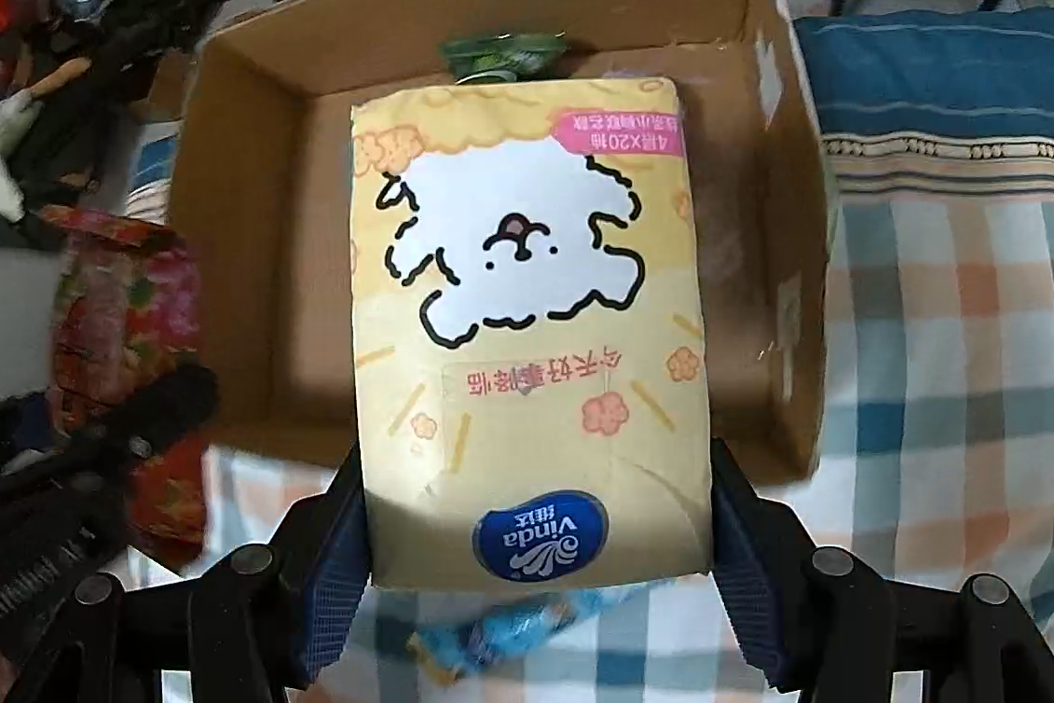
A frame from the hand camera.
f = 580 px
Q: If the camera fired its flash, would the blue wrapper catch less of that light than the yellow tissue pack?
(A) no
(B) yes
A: B
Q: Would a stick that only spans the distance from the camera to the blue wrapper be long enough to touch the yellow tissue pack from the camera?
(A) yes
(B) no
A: A
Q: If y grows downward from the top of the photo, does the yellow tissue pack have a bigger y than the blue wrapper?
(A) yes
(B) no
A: B
